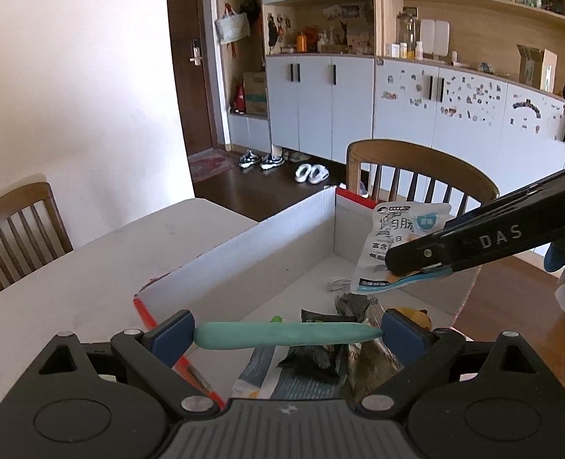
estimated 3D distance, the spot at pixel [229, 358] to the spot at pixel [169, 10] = 277.0 centimetres
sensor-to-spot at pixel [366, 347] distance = 22.7 centimetres
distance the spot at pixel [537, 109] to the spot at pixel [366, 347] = 159.2 centimetres
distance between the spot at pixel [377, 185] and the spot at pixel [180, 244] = 57.4 centimetres
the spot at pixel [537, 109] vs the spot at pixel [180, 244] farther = the spot at pixel [537, 109]
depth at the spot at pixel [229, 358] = 30.9 centimetres
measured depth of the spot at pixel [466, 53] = 136.1 centimetres
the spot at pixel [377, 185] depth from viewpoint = 83.9 centimetres
